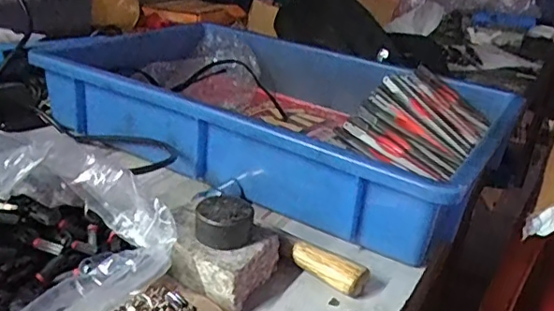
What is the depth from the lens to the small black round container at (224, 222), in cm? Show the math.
Edges: (194, 222), (253, 222)
True span parallel to the image plane ≈ 3.8 cm
Apparent span = 253 - 194 = 59 px
Focal length ≈ 550 px
Depth = focal length * true span / apparent span = 550 * 3.8 / 59 = 35.4 cm
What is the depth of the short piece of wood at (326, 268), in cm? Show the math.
Edges: (291, 252), (365, 285)
True span parallel to the image plane ≈ 5.6 cm
Apparent span = sqrt((365 - 291)^2 + (285 - 252)^2) = 81 px
Depth = focal length * true span / apparent span = 550 * 5.6 / 81 = 38.0 cm
